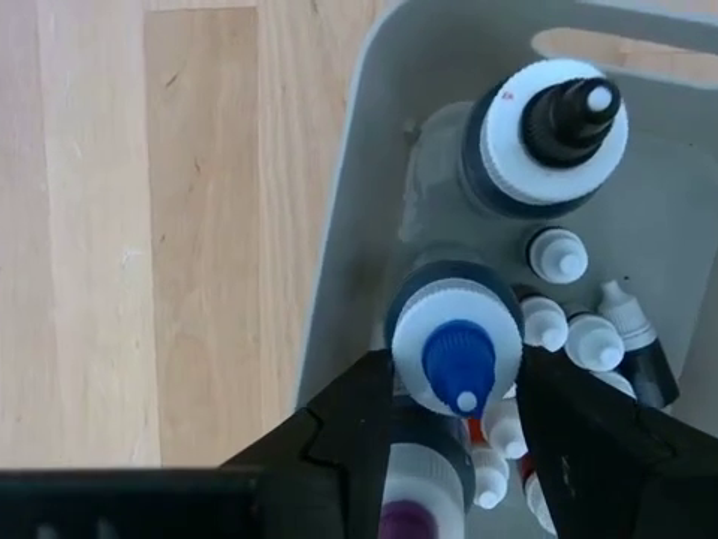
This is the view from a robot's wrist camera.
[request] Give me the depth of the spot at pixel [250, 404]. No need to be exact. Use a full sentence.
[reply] Looking through the camera, the spot at pixel [250, 404] is about 21 centimeters away.
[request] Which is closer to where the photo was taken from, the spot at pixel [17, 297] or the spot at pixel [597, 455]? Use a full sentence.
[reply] Of the spot at pixel [17, 297] and the spot at pixel [597, 455], the one in front from the camera's view is the spot at pixel [597, 455].
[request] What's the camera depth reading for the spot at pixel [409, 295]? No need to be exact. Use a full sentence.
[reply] The distance between the lens and the spot at pixel [409, 295] is 11 centimeters.
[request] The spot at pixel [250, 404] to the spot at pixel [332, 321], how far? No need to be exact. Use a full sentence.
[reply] The segment joining the spot at pixel [250, 404] and the spot at pixel [332, 321] has a length of 10 centimeters.
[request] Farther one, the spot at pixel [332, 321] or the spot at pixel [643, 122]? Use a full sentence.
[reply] Between the spot at pixel [332, 321] and the spot at pixel [643, 122], the one lying at greater depth is the spot at pixel [643, 122].
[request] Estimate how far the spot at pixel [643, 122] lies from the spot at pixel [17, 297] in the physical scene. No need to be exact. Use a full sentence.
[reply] Between the spot at pixel [17, 297] and the spot at pixel [643, 122], the distance is 27 centimeters.
